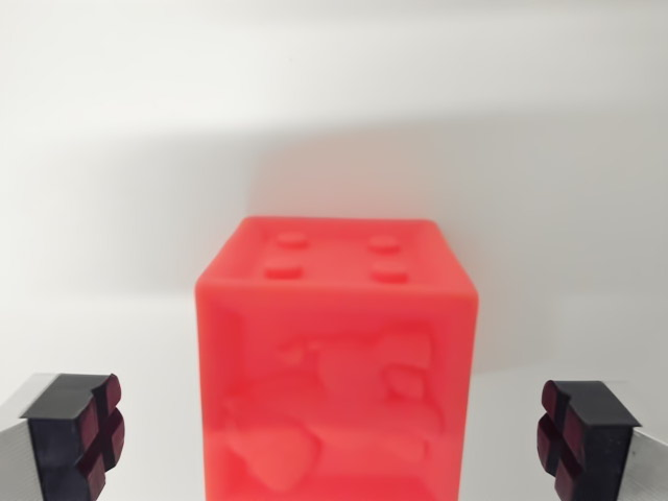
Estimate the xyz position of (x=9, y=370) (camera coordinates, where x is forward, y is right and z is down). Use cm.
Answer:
(16.2, -10.1, 3.6)

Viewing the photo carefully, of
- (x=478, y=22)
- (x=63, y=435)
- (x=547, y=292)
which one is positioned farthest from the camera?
(x=547, y=292)

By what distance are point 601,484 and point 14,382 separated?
0.531 ft

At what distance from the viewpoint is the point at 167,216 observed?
0.148 metres

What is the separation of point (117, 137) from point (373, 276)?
0.082 meters

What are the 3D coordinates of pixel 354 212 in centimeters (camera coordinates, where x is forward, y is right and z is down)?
(14.7, 0.3, -1.1)

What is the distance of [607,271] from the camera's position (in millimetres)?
151

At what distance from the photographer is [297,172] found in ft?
0.472

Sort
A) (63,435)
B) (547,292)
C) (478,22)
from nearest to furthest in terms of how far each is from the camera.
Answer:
(63,435)
(478,22)
(547,292)

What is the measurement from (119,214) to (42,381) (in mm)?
60

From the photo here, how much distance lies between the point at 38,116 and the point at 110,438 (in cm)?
8.8

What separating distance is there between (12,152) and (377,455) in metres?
0.123

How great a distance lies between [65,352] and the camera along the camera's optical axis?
160mm

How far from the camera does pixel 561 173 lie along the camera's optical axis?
0.470ft

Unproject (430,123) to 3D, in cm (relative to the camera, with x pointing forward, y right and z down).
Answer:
(14.0, 2.3, -3.4)

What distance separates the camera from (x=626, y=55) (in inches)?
5.30

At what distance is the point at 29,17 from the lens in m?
0.133

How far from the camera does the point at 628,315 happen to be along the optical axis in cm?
15.5

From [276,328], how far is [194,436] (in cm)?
8.5

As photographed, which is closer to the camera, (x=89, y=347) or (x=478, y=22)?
(x=478, y=22)

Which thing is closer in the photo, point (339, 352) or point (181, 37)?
point (339, 352)

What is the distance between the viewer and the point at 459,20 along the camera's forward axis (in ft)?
0.435

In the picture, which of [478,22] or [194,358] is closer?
[478,22]
